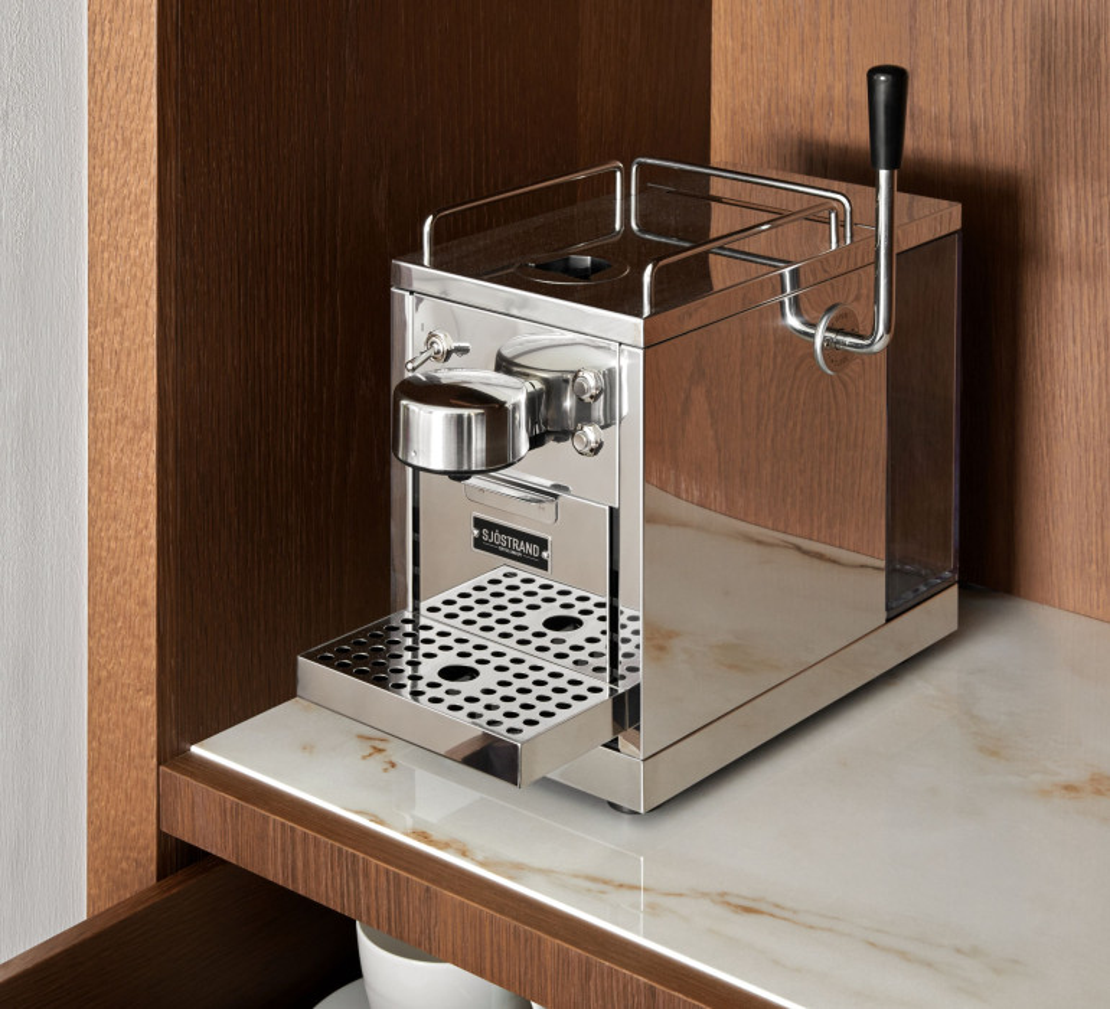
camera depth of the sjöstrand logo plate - 140 cm
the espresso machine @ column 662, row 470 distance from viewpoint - 134 cm
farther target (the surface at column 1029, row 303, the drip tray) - the surface at column 1029, row 303
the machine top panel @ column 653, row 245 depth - 144 cm
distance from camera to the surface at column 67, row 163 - 139 cm
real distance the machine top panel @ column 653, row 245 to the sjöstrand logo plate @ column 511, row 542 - 18 cm
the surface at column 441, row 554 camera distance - 143 cm
